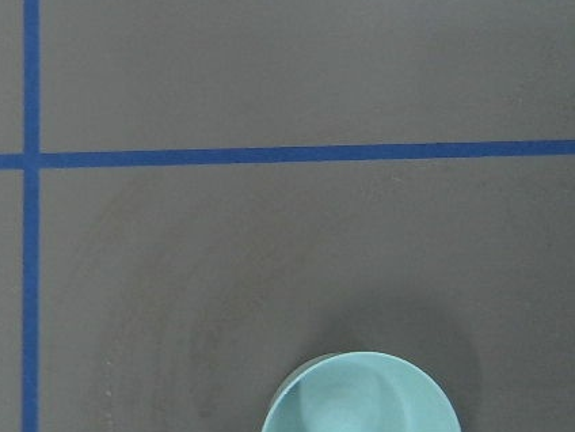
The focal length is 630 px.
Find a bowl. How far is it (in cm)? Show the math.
Location: (361, 423)
Opposite edges: (266, 417), (457, 417)
Size in pixels = 457 − 266 = 191 px
Physical size ≈ 11.6 cm
Distance from the camera = focal length × physical size ÷ size in pixels = 630 × 11.6 ÷ 191 = 38.3 cm
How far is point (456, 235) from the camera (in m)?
0.420
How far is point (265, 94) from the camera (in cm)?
41.7
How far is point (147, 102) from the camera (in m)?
0.411
